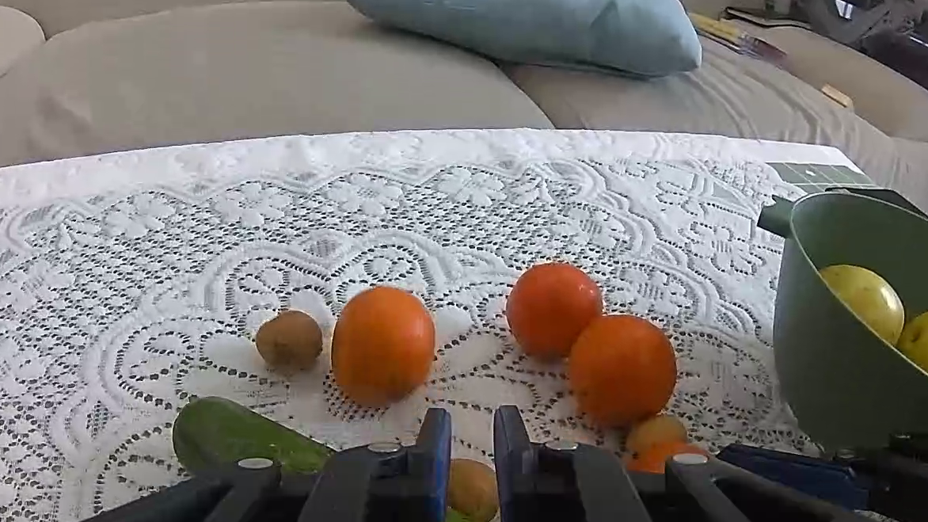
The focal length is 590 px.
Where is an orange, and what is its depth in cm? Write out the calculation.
Pixel: (385, 332)
Opposite edges: (382, 287), (382, 406)
Span in the image = 406 - 287 = 119 px
True span ≈ 4.8 cm
Depth = focal length × true span / span in the image = 590 × 4.8 / 119 = 23.8 cm
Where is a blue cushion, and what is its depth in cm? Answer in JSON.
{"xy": [516, 6], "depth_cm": 66.6}
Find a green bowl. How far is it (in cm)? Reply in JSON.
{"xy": [851, 389], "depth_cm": 19.3}
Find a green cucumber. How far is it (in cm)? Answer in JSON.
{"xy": [213, 432], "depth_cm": 17.4}
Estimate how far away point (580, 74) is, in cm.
70.6
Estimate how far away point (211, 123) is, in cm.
47.1
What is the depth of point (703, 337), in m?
0.300
